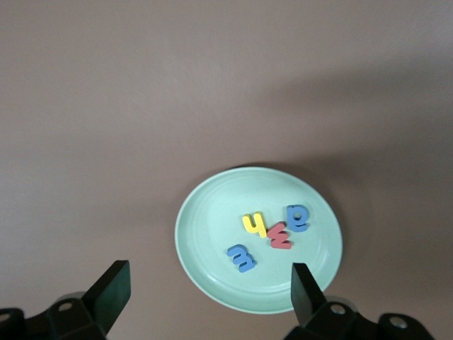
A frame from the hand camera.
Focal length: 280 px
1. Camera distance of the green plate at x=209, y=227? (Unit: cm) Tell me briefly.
35.6 cm, roughly.
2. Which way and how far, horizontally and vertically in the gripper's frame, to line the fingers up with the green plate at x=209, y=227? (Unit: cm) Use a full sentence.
Move the gripper 1.4 cm to the left and 2.4 cm down.
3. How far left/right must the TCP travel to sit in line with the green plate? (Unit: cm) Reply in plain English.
1.4 cm to the left to line up with the green plate.
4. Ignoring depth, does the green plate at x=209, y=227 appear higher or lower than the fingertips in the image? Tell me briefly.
In the image, the green plate at x=209, y=227 appears higher than the fingertips.
